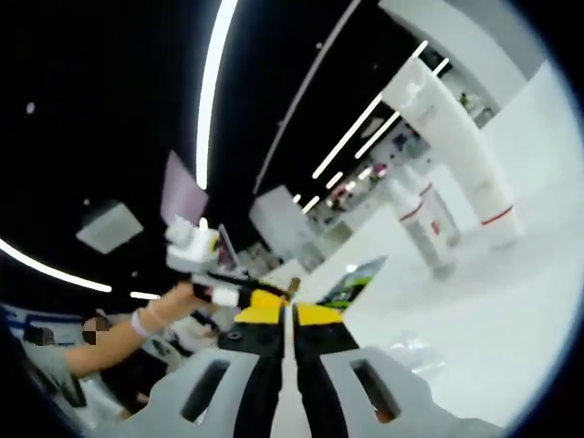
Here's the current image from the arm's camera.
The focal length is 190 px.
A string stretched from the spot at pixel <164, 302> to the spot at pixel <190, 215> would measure 32.6 in.
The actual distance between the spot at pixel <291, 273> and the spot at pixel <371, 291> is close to 78.9 in.
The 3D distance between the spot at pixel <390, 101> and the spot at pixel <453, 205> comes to 10.2 in.
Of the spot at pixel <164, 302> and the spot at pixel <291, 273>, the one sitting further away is the spot at pixel <291, 273>.
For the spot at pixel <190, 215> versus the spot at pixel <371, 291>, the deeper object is the spot at pixel <190, 215>.
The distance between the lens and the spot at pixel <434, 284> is 6.2 in.
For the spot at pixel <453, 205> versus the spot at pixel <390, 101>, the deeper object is the spot at pixel <453, 205>.
